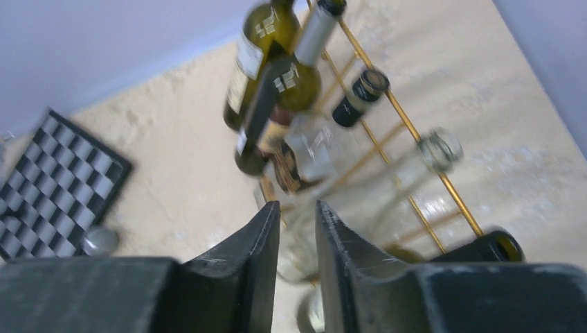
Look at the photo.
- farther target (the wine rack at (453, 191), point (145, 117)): Point (145, 117)
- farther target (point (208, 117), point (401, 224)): Point (208, 117)
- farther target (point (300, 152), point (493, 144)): Point (493, 144)
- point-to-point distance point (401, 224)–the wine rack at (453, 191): 21 cm
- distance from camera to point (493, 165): 42 cm
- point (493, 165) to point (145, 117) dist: 65 cm
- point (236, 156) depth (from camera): 47 cm
